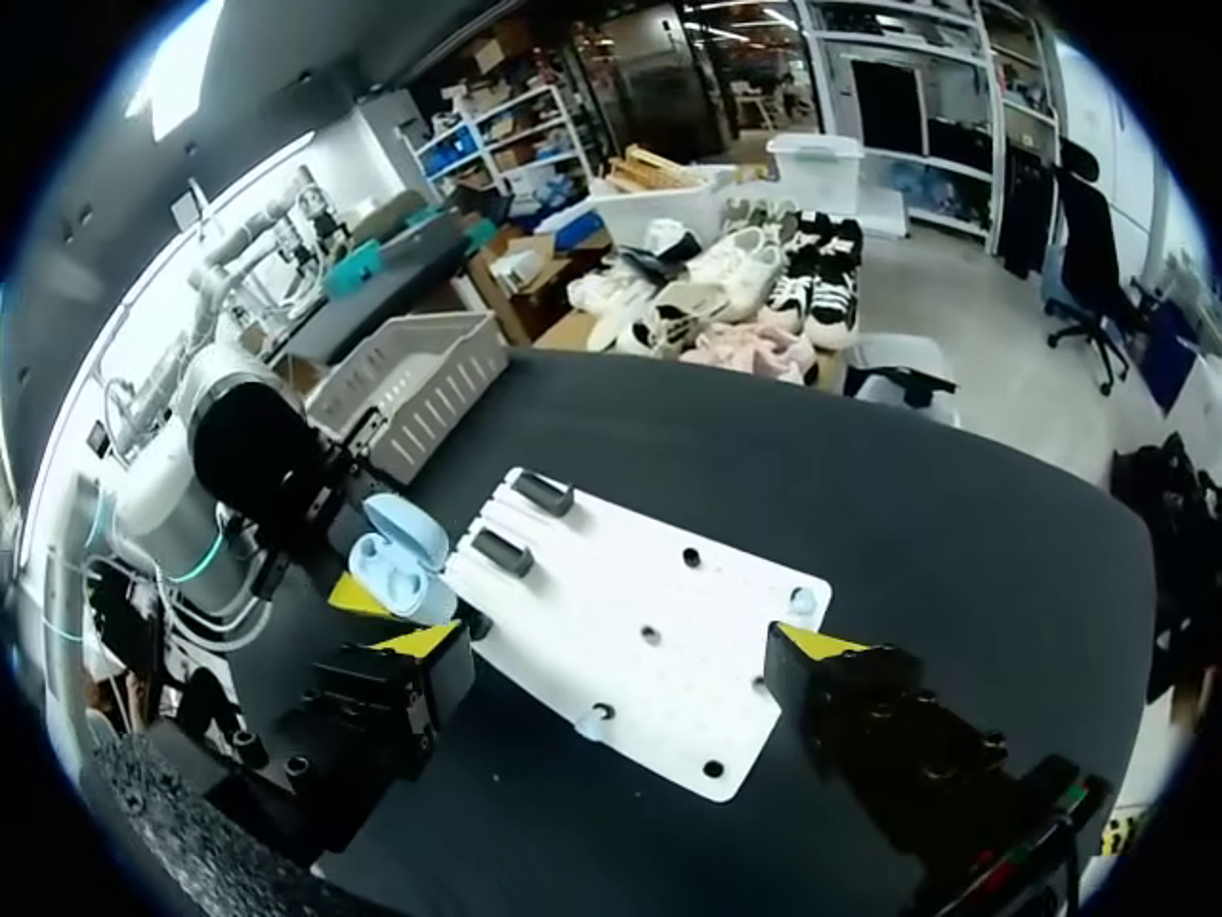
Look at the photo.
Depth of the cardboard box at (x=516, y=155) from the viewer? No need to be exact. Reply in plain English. Approximately 2750 mm.
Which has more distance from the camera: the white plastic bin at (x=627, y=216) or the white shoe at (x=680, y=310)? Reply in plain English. the white plastic bin
